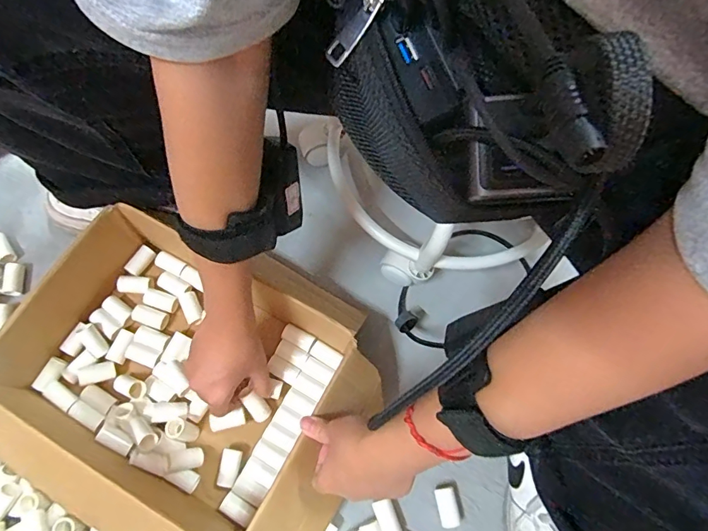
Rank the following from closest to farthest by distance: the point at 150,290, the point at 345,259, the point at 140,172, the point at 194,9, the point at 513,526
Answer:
the point at 194,9, the point at 140,172, the point at 513,526, the point at 150,290, the point at 345,259

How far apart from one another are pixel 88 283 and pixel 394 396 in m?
0.345

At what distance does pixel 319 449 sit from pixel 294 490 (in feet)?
0.127

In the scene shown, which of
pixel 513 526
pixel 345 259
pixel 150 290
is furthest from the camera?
pixel 345 259

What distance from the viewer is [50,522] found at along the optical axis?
391 millimetres

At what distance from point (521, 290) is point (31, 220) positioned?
1.928 feet

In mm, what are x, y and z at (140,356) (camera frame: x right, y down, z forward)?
(-227, 97, 454)

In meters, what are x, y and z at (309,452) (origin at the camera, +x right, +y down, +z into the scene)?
(-0.040, 0.161, 0.377)

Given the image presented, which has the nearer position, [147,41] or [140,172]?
[147,41]

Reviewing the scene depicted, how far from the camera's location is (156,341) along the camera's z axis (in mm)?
464

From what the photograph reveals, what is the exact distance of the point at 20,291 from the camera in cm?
48.4

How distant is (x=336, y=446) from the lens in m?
0.321

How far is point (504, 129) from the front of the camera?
0.207 meters

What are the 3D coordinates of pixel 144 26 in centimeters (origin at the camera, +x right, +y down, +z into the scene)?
(-8.8, -10.0, 18.5)

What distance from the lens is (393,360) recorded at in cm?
49.7

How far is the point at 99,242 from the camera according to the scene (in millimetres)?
440

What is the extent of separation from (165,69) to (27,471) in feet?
1.348

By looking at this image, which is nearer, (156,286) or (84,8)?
(84,8)

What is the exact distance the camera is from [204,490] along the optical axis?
0.427m

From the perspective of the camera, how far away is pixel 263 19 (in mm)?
210

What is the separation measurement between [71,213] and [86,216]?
0.63 inches

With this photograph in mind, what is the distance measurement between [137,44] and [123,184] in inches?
9.73
